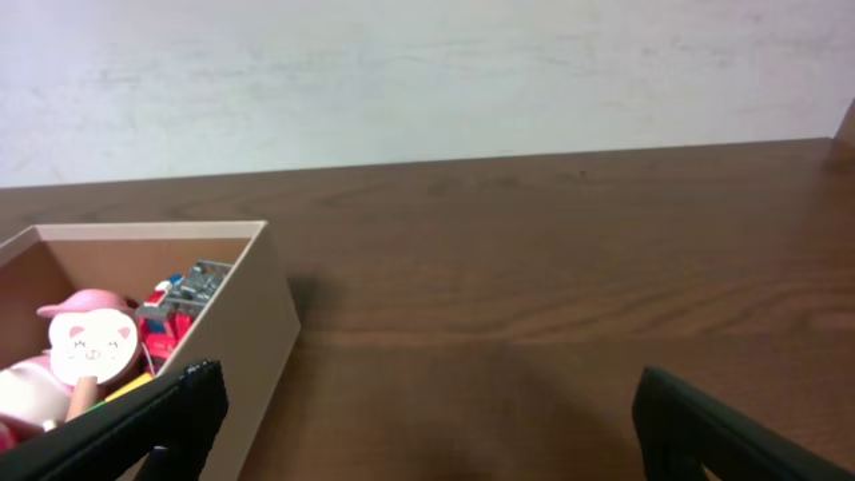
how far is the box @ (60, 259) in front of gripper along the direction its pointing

21.2 centimeters.

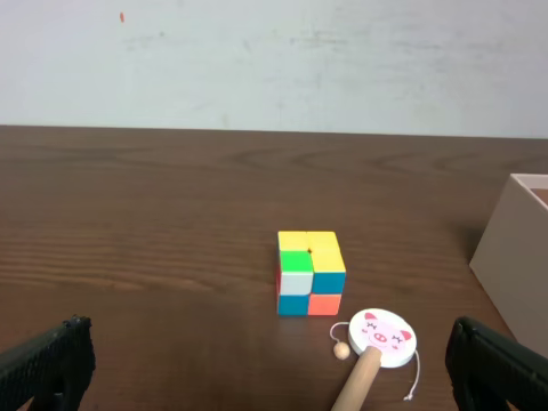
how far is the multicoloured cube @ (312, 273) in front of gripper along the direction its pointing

15.7 centimeters.

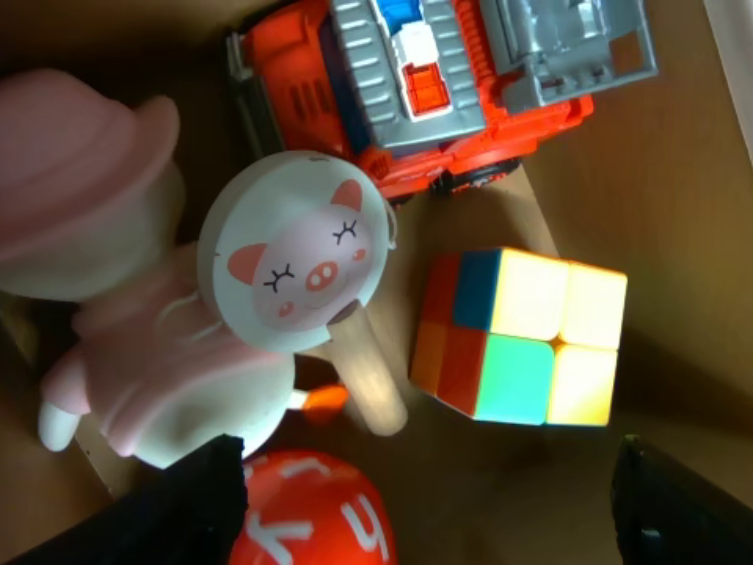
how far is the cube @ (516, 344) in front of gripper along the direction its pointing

5.6 centimeters.

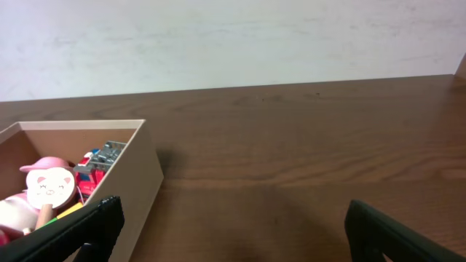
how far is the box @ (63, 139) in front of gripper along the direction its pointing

20.5 centimeters.

